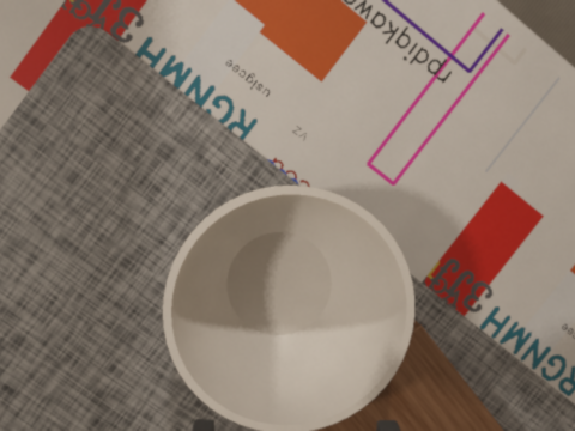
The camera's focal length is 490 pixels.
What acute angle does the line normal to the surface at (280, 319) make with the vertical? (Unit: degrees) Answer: 0
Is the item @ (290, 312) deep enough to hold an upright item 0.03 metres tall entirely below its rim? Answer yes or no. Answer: Yes
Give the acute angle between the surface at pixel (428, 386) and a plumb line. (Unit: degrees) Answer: 90
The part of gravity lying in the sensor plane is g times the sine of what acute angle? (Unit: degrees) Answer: 8
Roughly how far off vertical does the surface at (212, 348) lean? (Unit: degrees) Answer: 28
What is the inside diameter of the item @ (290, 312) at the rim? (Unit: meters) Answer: 0.10
